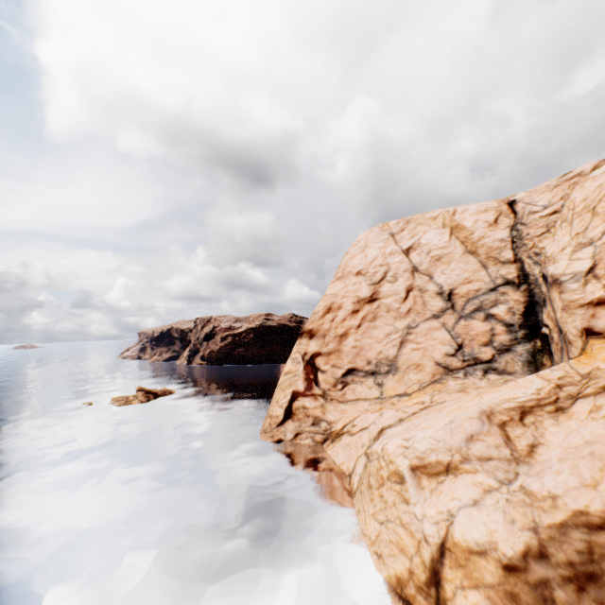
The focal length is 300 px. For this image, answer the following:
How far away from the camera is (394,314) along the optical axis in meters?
39.1

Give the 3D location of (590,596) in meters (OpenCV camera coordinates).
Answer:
(8.87, 9.04, 9.32)

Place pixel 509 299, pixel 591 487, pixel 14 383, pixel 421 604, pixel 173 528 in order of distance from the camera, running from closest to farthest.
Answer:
pixel 591 487 < pixel 421 604 < pixel 173 528 < pixel 509 299 < pixel 14 383

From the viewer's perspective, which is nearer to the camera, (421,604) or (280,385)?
(421,604)

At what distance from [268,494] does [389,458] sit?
9.18 m

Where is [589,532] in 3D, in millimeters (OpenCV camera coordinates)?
(9492, 7615, 10008)

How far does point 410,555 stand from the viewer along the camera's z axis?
1323 cm

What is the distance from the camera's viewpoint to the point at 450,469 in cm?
1441

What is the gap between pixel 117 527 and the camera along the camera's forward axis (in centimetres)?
1791

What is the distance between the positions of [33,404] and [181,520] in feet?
159

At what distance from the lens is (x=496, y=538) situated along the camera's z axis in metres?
11.2

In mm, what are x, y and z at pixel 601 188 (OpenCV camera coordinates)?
(21914, -8343, 22156)

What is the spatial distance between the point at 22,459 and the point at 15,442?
655 cm

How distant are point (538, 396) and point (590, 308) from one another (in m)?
7.56

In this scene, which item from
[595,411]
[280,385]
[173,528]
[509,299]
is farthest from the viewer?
[280,385]

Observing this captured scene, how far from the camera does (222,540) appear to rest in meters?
16.6

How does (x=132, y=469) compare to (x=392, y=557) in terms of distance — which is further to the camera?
(x=132, y=469)

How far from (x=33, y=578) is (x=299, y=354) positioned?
29.6 metres

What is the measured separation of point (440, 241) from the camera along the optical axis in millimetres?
39906

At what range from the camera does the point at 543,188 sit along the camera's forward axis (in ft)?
108

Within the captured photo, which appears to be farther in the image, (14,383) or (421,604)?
(14,383)

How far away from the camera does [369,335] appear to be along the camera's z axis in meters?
39.2

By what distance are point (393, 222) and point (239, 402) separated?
37061mm
